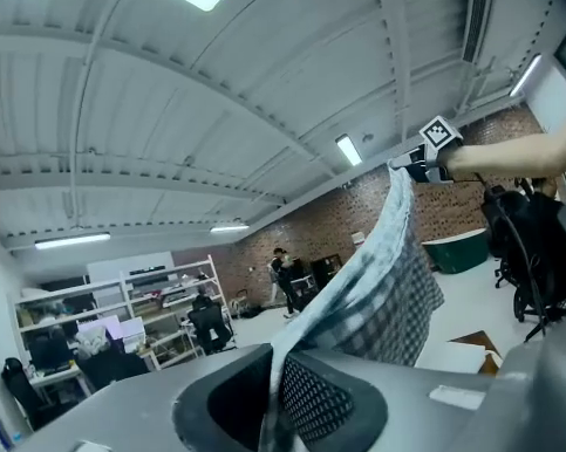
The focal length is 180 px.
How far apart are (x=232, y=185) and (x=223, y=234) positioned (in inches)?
94.34

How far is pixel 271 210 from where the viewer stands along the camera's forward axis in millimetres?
5000

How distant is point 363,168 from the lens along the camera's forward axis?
3657 mm

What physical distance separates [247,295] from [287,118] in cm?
506.0

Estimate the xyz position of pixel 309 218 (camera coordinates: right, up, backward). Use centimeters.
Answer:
(66.5, 19.2, -439.0)

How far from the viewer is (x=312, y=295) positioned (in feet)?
10.388

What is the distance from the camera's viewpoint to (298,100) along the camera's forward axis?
1876 millimetres

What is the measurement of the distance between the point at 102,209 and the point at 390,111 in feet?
15.620

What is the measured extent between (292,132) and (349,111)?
0.866 m

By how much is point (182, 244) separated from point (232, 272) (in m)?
2.263

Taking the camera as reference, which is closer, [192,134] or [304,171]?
[192,134]

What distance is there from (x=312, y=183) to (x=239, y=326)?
4.122 metres

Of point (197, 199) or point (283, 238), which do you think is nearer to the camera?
point (197, 199)

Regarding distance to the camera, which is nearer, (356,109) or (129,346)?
(129,346)

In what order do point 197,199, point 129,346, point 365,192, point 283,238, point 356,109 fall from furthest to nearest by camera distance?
point 283,238
point 365,192
point 197,199
point 356,109
point 129,346

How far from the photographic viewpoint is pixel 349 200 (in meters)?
3.913

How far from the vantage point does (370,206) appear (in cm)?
368.1

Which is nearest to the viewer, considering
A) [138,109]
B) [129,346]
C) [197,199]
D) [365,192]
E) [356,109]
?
[138,109]

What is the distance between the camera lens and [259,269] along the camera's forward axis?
16.949ft

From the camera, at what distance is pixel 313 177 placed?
4.115 metres

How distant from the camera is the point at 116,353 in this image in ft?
3.062

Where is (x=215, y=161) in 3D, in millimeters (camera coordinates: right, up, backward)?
(-926, 929, -2330)

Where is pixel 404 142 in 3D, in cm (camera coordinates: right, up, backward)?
(249.6, 176.8, -320.5)
